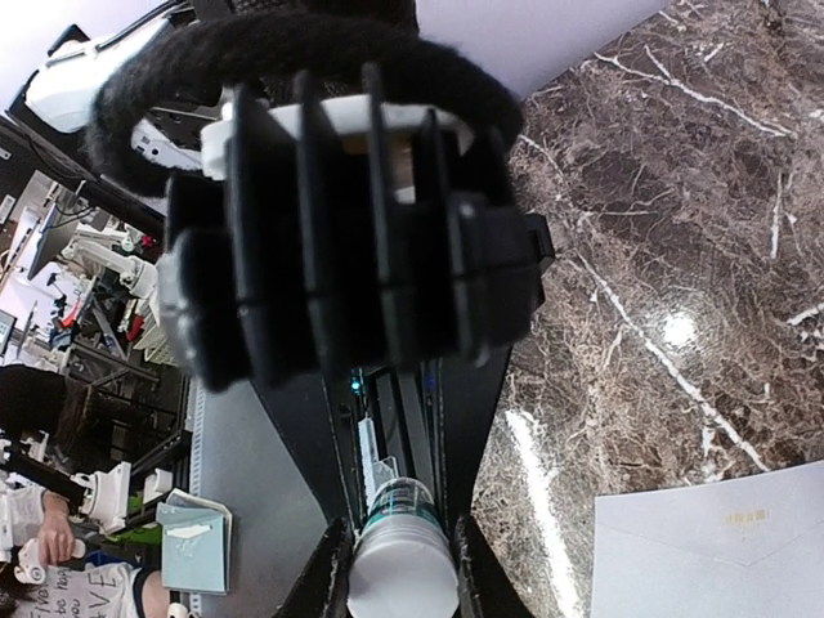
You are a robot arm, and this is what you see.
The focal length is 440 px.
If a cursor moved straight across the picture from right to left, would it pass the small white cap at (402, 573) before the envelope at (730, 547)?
No
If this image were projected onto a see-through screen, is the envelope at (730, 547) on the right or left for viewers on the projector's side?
Right
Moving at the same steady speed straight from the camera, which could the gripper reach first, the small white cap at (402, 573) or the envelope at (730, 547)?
The small white cap
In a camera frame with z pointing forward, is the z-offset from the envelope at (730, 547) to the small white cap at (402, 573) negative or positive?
Negative
